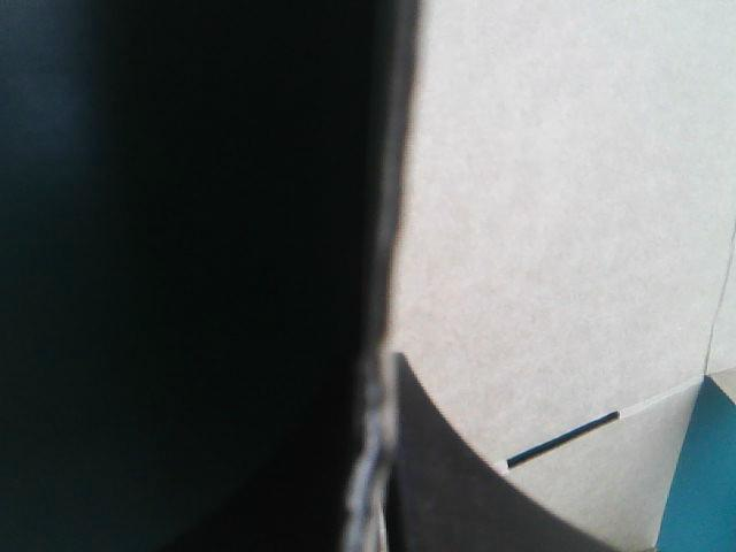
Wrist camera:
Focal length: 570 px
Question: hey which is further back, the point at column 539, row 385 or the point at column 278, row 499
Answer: The point at column 539, row 385

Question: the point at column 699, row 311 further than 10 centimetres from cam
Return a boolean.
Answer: True

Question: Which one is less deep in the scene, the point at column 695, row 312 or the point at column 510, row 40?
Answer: The point at column 510, row 40

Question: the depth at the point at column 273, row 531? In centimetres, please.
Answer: 6.2 centimetres

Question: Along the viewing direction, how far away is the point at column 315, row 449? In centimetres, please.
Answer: 8.1 centimetres

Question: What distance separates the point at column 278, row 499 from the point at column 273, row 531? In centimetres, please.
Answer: 0.7 centimetres

